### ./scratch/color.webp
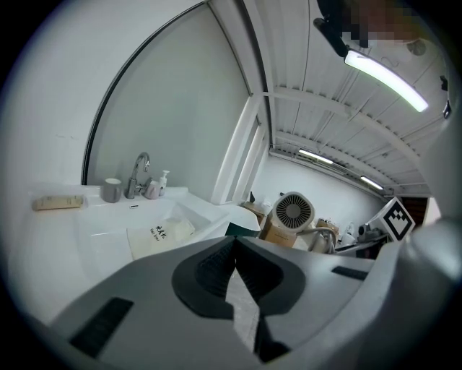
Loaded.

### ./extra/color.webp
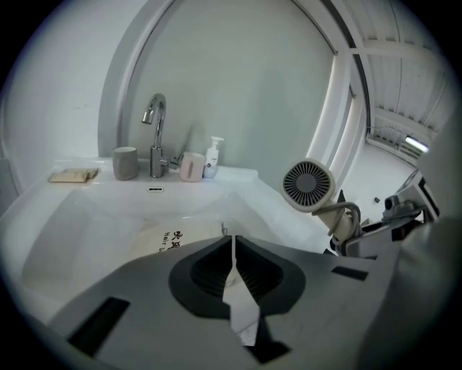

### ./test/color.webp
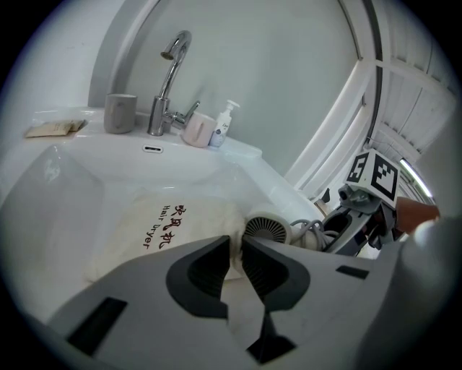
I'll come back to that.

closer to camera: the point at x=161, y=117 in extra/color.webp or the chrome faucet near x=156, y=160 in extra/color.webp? The point at x=161, y=117 in extra/color.webp
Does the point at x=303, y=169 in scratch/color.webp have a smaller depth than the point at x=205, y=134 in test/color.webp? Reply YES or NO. NO
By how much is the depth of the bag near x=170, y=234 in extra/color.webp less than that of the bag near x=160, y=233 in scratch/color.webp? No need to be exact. 17 centimetres
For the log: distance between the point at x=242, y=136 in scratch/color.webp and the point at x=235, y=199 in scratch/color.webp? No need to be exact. Approximately 166 centimetres
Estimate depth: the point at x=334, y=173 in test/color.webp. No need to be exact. Approximately 203 centimetres
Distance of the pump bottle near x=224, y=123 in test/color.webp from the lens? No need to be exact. Approximately 34 centimetres
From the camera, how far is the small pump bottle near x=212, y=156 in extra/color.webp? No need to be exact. Approximately 41 centimetres
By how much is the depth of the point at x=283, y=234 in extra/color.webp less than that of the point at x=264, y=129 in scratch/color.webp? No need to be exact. 260 centimetres
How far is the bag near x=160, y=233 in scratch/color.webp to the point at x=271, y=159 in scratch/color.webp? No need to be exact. Approximately 488 centimetres
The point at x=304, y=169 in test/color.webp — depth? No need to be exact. Approximately 116 centimetres
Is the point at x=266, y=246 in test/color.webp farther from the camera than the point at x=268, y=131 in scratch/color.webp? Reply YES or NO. NO
